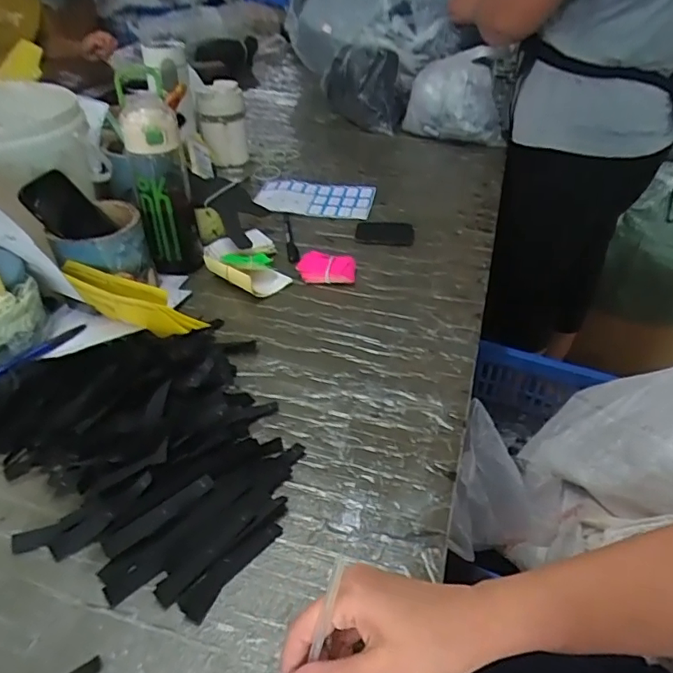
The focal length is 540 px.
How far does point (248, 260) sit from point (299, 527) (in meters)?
0.39

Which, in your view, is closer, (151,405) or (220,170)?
(151,405)

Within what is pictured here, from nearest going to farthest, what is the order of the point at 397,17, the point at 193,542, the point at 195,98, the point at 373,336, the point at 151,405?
the point at 193,542 → the point at 151,405 → the point at 373,336 → the point at 195,98 → the point at 397,17

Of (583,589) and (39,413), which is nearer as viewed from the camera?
(583,589)

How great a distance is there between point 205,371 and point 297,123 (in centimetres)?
86.2

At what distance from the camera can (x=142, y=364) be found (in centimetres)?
52.2

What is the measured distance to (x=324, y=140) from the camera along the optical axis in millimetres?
1129

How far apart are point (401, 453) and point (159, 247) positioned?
0.42 metres

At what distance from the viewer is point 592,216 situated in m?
1.23

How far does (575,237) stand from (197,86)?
2.995ft

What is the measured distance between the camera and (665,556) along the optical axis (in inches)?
13.22

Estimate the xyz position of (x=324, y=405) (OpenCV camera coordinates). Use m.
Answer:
(-0.012, 0.069, 0.546)

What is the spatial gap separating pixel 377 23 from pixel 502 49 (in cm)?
31.5

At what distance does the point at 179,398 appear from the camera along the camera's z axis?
51.0 cm

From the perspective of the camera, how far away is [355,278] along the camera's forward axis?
0.71 meters

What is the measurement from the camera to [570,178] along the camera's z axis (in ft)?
3.51

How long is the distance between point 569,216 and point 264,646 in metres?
1.13

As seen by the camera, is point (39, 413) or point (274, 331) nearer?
point (39, 413)

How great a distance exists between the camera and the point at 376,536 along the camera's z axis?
43.2 centimetres

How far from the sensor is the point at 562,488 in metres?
0.71

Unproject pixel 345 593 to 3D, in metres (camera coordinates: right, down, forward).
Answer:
(0.005, 0.147, 0.308)

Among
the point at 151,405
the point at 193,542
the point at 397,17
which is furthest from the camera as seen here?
the point at 397,17

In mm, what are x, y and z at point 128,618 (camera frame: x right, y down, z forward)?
(-147, 200, 383)
